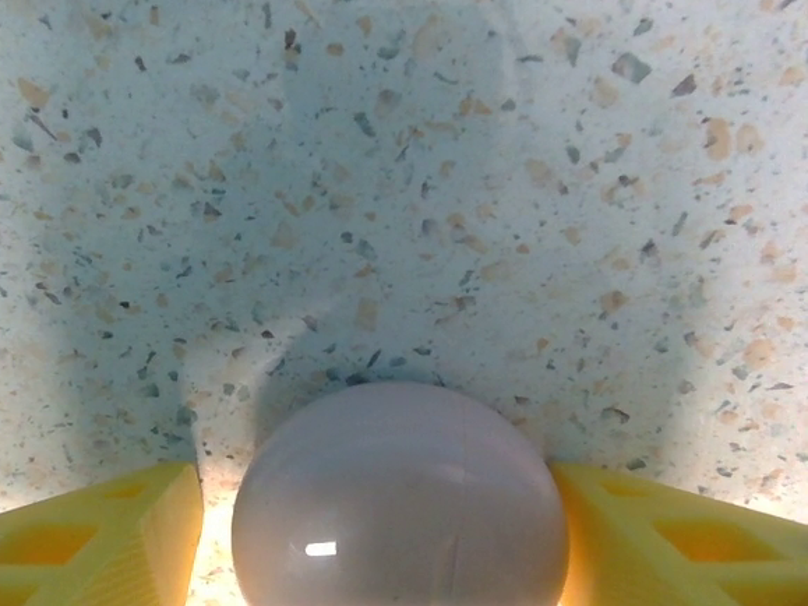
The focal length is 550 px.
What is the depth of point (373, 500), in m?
0.073
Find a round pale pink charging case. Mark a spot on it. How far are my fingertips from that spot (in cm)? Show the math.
Where the fingertips would meet: at (371, 490), depth ≈ 9.3 cm
Round pale pink charging case: at (397, 499), depth ≈ 7.2 cm
Ahead = object depth - fingertip depth = 7.2 - 9.3 = -2.1 cm
Right of the fingertips ≈ 0.3 cm
Down from the fingertips ≈ -0.7 cm
Straight-line distance = √(ahead² + right² + down²) = √((-2.1)² + 0.3² + (-0.7)²) = 2.2 cm
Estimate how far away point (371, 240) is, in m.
0.080
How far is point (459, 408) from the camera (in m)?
0.078
